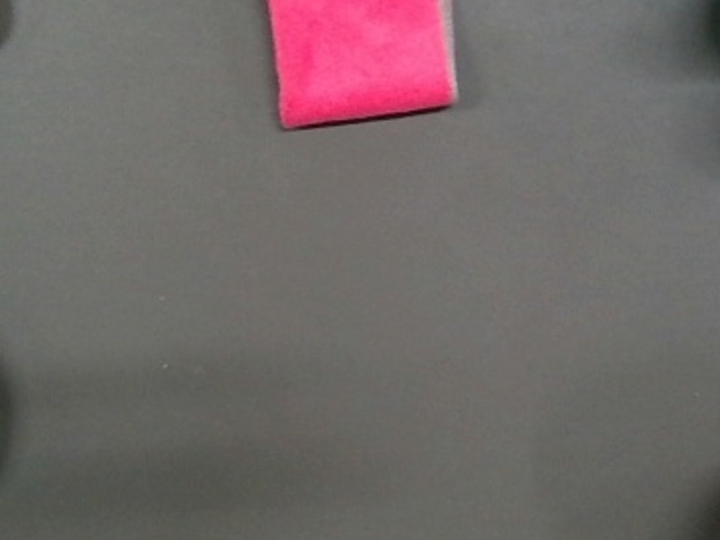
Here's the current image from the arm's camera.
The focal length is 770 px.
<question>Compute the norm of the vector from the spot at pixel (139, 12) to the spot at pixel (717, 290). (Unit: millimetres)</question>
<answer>459</answer>
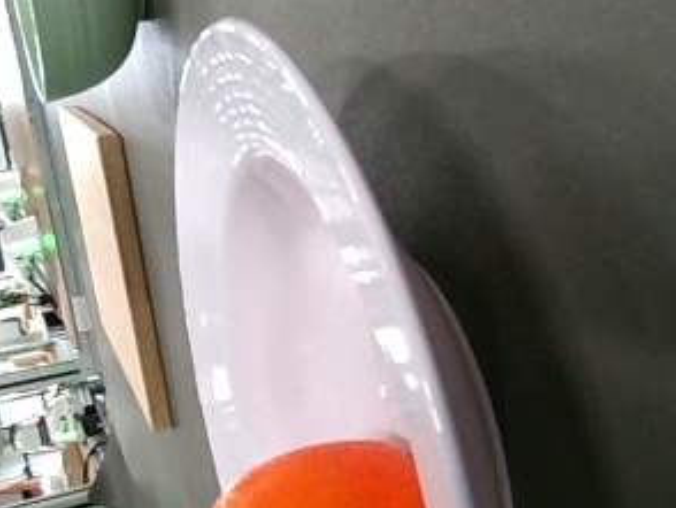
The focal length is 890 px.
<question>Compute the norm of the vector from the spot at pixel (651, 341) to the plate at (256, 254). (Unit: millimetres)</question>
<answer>151</answer>
